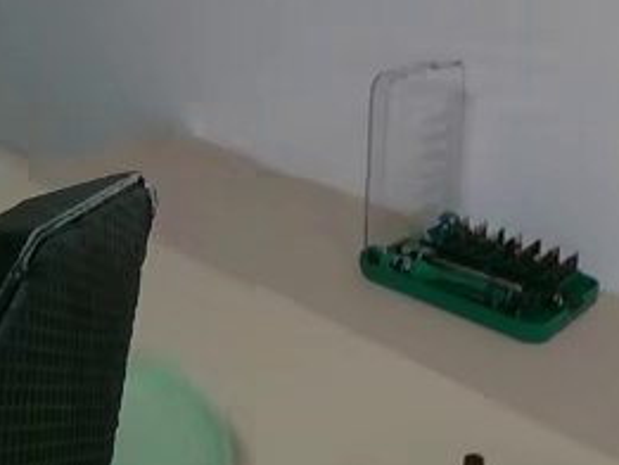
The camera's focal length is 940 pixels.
[request] i need the depth for the surface at 333,236
[reply] 0.765 m
[request] i need the depth for the surface at 572,316
[reply] 0.657 m
[request] i need the depth for the surface at 107,364
[reply] 0.091 m
[request] i need the depth for the surface at 591,309
[reply] 0.676 m
